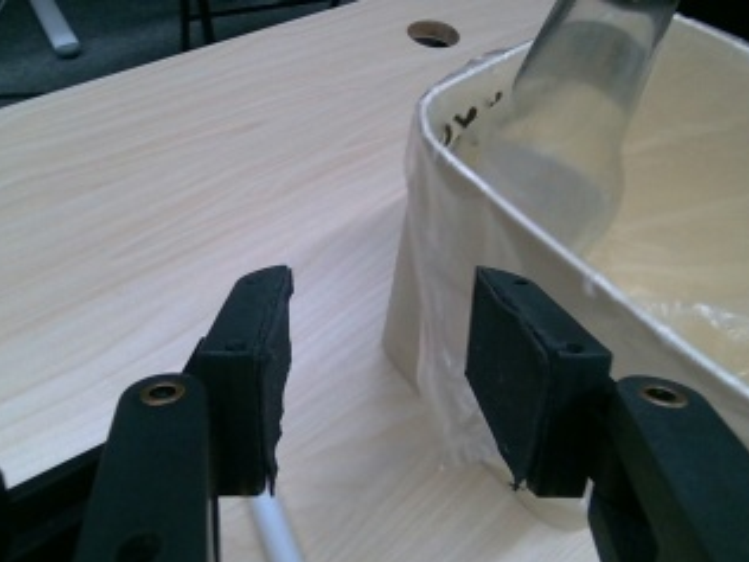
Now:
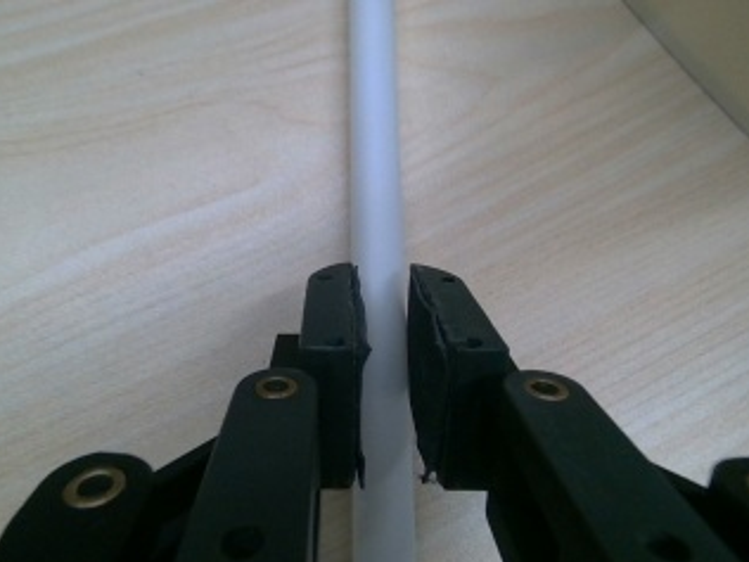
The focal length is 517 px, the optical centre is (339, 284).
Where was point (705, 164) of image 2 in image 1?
[491, 521]
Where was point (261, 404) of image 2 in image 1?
on the gripper
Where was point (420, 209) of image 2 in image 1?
out of view
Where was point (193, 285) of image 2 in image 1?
out of view
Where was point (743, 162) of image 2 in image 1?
[512, 514]
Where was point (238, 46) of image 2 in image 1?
hidden
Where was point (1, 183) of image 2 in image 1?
out of view
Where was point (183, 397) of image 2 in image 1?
out of view
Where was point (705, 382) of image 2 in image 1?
out of view
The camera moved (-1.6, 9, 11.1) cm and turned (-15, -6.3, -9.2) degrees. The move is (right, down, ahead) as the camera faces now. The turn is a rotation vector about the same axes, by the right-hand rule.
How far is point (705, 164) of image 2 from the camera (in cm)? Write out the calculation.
Match in image 1: (491, 521)
Lens distortion: small
Corrected for the turn = (491, 521) rotated by (15, 6.3, 9.2) degrees = (511, 401)
Disparity in y = 401 - 164 = 237 px
Pixels from centre = 401 - 284 = 117 px
Depth = (focal length * move down - pixels from centre * move ahead) / disparity = (517 * 9 - 117 * 11.1) / 237 = (4653 - 1298.7) / 237 = 3354.3 / 237 = 14.2 cm
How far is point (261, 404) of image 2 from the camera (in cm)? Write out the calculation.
Match in image 1: it moves with the camera, so can't triangulate
Estimated depth ≈ 6.8 cm
